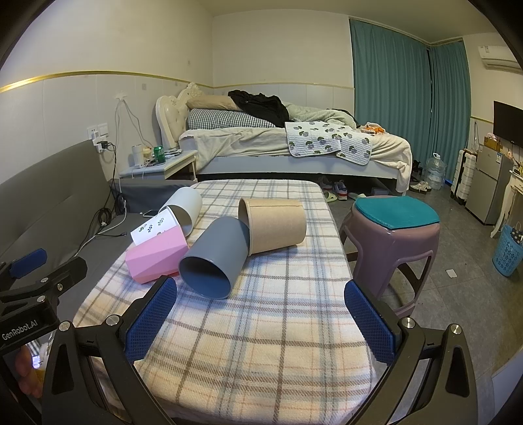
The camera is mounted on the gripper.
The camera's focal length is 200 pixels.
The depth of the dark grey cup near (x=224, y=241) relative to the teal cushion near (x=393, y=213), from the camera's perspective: closer.
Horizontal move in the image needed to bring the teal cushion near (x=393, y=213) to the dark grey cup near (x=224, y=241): left.
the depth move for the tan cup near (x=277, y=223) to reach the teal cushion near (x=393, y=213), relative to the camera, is farther
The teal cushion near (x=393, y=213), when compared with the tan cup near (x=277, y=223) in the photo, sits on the right.
